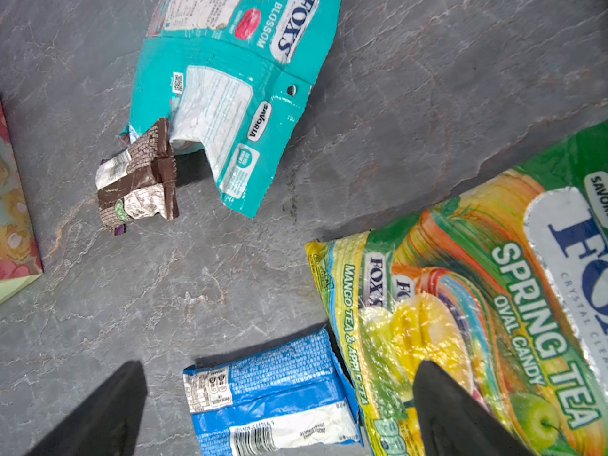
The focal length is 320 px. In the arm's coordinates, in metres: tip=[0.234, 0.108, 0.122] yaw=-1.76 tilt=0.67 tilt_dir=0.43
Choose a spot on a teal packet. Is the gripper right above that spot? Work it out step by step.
Teal packet: pixel (238, 73)
Where the gripper would land: (339, 307)
Offset right in the picture ~ -0.046 m
Offset up in the picture ~ 0.117 m
Picture right, in the arm's axes = (cos(yaw), sin(yaw)) = (cos(-1.76), sin(-1.76)) = (-0.188, -0.982)
Picture up, in the arm's axes = (-sin(yaw), cos(yaw)) = (0.982, -0.188)
Move = offset right * picture right + offset up * picture up = -0.046 * (-0.188, -0.982) + 0.117 * (0.982, -0.188) = (0.124, 0.023) m
Goal = tip + move = (0.234, 0.108) + (0.124, 0.023) = (0.358, 0.131) m
Length of the move = sqrt(0.124**2 + 0.023**2) = 0.126 m
Lined up (within 0.02 m)? 0.126 >= 0.02, so no
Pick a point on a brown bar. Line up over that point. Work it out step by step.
Brown bar: pixel (137, 180)
Where the gripper would land: (339, 307)
Offset right in the picture ~ -0.121 m
Offset up in the picture ~ 0.067 m
Picture right, in the arm's axes = (cos(yaw), sin(yaw)) = (cos(-1.76), sin(-1.76)) = (-0.188, -0.982)
Picture up, in the arm's axes = (-sin(yaw), cos(yaw)) = (0.982, -0.188)
Move = offset right * picture right + offset up * picture up = -0.121 * (-0.188, -0.982) + 0.067 * (0.982, -0.188) = (0.089, 0.106) m
Goal = tip + move = (0.234, 0.108) + (0.089, 0.106) = (0.323, 0.214) m
Length of the move = sqrt(0.089**2 + 0.106**2) = 0.138 m
Lined up to begin with (within 0.02 m)? 0.138 >= 0.02, so no
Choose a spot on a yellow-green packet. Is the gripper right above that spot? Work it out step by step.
Yellow-green packet: pixel (530, 317)
Where the gripper would land: (339, 307)
Offset right in the picture ~ 0.082 m
Offset up in the picture ~ 0.007 m (as if seen from straight overhead; perspective puts the point's pixel below the landing spot)
Picture right, in the arm's axes = (cos(yaw), sin(yaw)) = (cos(-1.76), sin(-1.76)) = (-0.188, -0.982)
Picture up, in the arm's axes = (-sin(yaw), cos(yaw)) = (0.982, -0.188)
Move = offset right * picture right + offset up * picture up = 0.082 * (-0.188, -0.982) + 0.007 * (0.982, -0.188) = (-0.009, -0.082) m
Goal = tip + move = (0.234, 0.108) + (-0.009, -0.082) = (0.225, 0.026) m
Length of the move = sqrt((-0.009)**2 + (-0.082)**2) = 0.082 m
Lined up (within 0.02 m)? 0.082 >= 0.02, so no
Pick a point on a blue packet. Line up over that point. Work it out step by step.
Blue packet: pixel (272, 400)
Where the gripper would land: (339, 307)
Offset right in the picture ~ -0.045 m
Offset up in the picture ~ -0.059 m
Picture right, in the arm's axes = (cos(yaw), sin(yaw)) = (cos(-1.76), sin(-1.76)) = (-0.188, -0.982)
Picture up, in the arm's axes = (-sin(yaw), cos(yaw)) = (0.982, -0.188)
Move = offset right * picture right + offset up * picture up = -0.045 * (-0.188, -0.982) + (-0.059) * (0.982, -0.188) = (-0.049, 0.055) m
Goal = tip + move = (0.234, 0.108) + (-0.049, 0.055) = (0.185, 0.163) m
Length of the move = sqrt((-0.049)**2 + 0.055**2) = 0.074 m
Lined up to begin with (within 0.02 m)? 0.074 >= 0.02, so no
